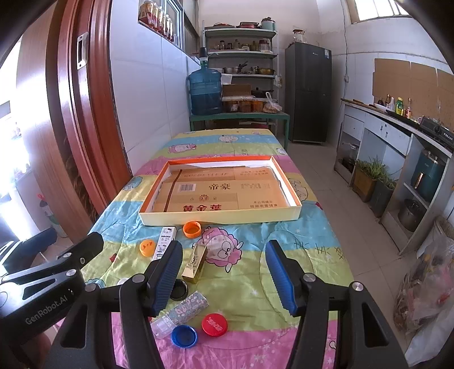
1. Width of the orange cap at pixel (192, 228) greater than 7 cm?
No
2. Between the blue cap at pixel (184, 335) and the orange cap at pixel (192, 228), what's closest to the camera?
The blue cap, by the look of it.
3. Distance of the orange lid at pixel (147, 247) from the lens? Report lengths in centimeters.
Roughly 25.4 cm.
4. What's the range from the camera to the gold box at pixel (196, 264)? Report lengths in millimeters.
The depth is 225 mm.
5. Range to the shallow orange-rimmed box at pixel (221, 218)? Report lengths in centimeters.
It's roughly 29.8 cm from the lens.
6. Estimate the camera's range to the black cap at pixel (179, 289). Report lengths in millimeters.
202 mm or so.
